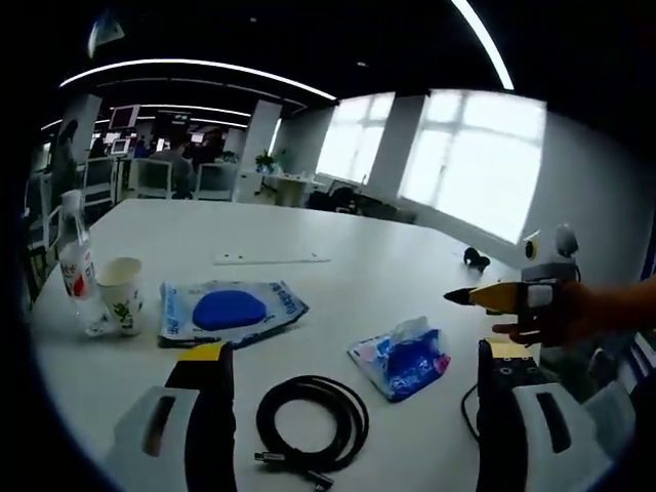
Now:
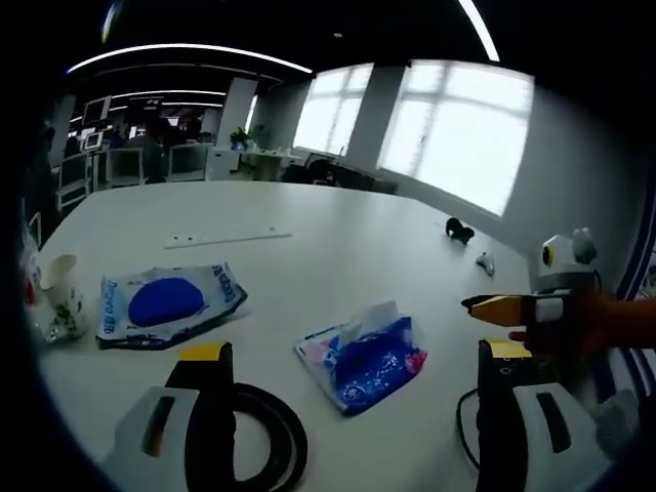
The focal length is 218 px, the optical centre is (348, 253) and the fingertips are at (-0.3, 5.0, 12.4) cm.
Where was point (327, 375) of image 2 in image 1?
[379, 369]
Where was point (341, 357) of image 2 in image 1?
[392, 353]
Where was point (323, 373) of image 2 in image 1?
[374, 369]
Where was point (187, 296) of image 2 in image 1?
[251, 307]
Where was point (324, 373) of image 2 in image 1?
[375, 369]
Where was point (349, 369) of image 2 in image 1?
[395, 365]
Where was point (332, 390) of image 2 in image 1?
[383, 380]
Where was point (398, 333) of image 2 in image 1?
[427, 342]
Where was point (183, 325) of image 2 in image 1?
[252, 331]
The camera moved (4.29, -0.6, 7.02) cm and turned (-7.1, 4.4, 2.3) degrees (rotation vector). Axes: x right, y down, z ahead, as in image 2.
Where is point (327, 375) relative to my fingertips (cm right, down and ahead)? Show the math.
Same point in image 1: (379, 369)
Lens distortion: noticeable, but triangulation still works here
Without the rotation = (379, 369) rotated by (7.1, -4.4, -2.3) degrees = (365, 335)
Disparity in y = 335 - 375 = -40 px
Pixels from centre = 335 - 253 = 82 px
Depth = (focal length · move down - pixels from centre · move ahead) / disparity = (218 · (-0.6) - 82 · 7.02) / (-40) = (-130.8 - 575.64) / (-40) = -706.44 / (-40) = 17.7 cm
Right of the camera ≈ -1.9 cm
Down from the camera ≈ 11.3 cm
Offset = (right, down, depth) - fingertips = (-1.9, 11.3, 17.7) - (-0.3, 5.0, 12.4) = (-1.6, 6.3, 5.3) cm
Between the fingers? no
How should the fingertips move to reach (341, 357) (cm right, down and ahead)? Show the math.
Same point in image 1: (392, 353)
Lens distortion: too large to triangulate
Depth ≈ 18.2 cm
Right of the camera ≈ -0.6 cm
Down from the camera ≈ 9.5 cm
Offset = (right, down, depth) - fingertips = (-0.6, 9.5, 18.2) - (-0.3, 5.0, 12.4) = (-0.3, 4.5, 5.8) cm
Between the fingers? no
